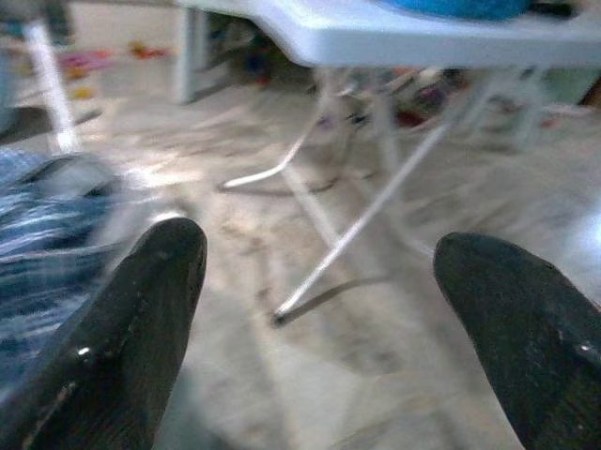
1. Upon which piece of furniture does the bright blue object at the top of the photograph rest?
On the table.
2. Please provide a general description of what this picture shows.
The picture shows a blurry, low view of a pale-topped table with crossed metal legs on a light stone-like floor, with blue patterned fabric at the left and two dark gripper fingers in the foreground.
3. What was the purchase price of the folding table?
The photograph cannot show that.
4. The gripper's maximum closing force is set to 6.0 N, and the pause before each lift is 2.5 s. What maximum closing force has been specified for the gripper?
The specified maximum closing force is 6.0 N.
5. Point <259, 219> — depth? I need it in inches.
49.2 inches.
